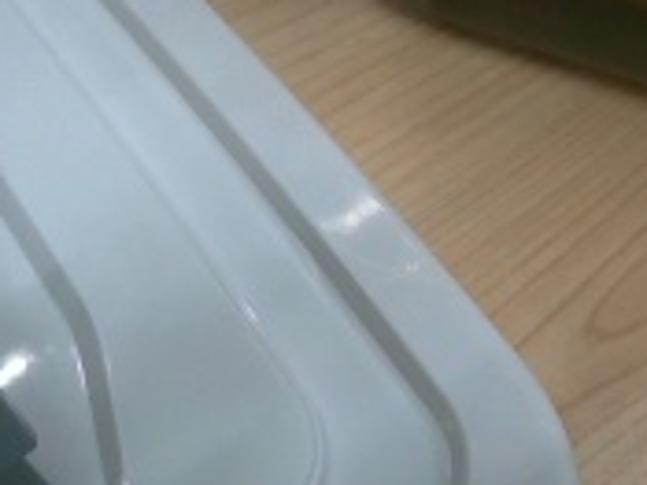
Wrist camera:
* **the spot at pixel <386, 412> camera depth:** 14.9 cm
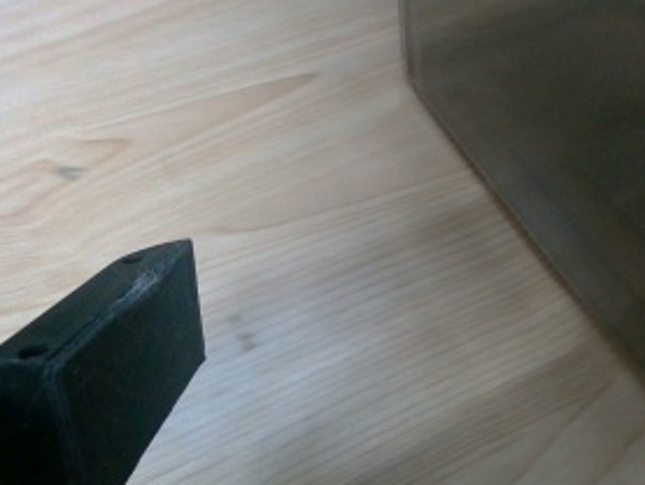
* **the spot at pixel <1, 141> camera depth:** 19.2 cm
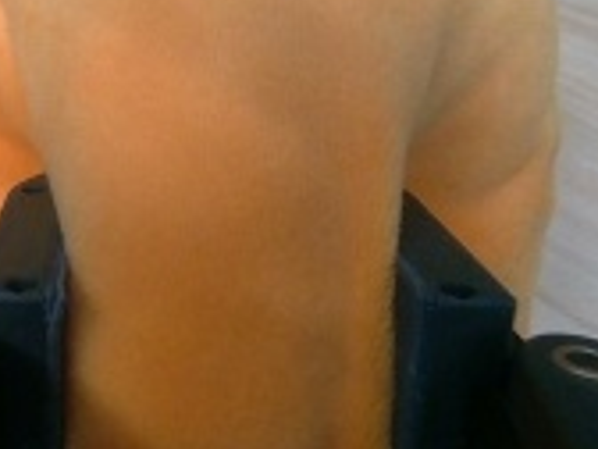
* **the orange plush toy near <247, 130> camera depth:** 8.2 cm
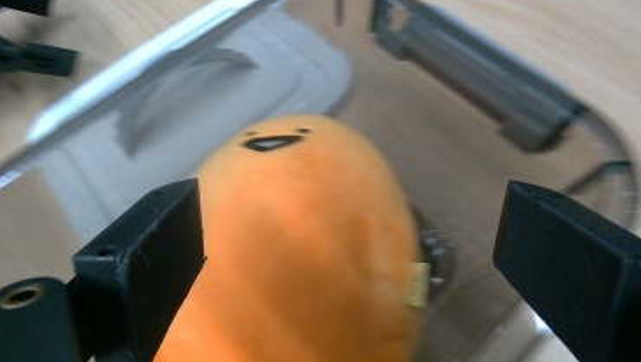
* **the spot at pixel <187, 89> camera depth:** 31.8 cm
